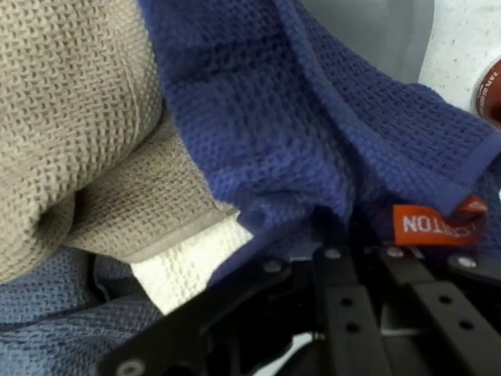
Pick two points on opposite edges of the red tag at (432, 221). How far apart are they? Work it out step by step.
Actual span ≈ 2.9 cm
Endpoints: (394, 221), (482, 221)
Span in the image = 482 − 394 = 88 px
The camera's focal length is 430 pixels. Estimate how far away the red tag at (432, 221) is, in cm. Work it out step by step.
Depth = focal length × actual span / span in the image = 430 × 2.9 / 88 = 14.2 cm
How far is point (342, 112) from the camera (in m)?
0.139
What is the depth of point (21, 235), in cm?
19.6
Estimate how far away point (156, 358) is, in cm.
8.8
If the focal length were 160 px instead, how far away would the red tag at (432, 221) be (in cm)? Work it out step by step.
Depth = focal length × actual span / span in the image = 160 × 2.9 / 88 = 5.3 cm
